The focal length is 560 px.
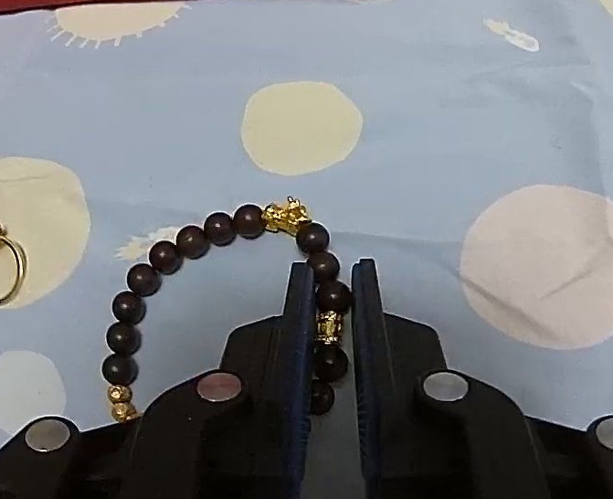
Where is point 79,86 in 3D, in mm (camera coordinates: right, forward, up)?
(-78, 176, 53)

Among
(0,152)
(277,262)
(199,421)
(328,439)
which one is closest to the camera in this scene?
(199,421)

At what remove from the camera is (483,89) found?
0.156 meters

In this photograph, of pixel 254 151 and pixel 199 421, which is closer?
pixel 199 421

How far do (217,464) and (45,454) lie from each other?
0.024 m

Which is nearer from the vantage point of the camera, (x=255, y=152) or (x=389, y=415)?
(x=389, y=415)

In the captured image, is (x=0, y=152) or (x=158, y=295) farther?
(x=0, y=152)

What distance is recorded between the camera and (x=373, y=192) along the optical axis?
0.146 meters

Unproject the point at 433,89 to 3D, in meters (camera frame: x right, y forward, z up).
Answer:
(0.038, 0.158, 0.047)

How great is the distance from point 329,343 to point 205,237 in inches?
1.66

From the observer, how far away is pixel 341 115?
0.517 ft

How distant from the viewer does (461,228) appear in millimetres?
138

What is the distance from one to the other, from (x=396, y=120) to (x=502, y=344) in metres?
0.069

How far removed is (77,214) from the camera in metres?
0.153

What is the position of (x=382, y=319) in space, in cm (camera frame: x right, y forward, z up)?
(1.4, 10.3, -1.3)

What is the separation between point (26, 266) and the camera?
0.483 ft

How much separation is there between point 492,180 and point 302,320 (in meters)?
0.071

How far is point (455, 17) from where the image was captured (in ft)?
0.557

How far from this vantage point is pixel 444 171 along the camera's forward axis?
0.146 metres

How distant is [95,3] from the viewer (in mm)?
194

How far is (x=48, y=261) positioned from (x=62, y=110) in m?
0.056

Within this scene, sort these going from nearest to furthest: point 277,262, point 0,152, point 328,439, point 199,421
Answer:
point 199,421 < point 328,439 < point 277,262 < point 0,152

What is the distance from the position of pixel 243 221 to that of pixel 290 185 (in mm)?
17
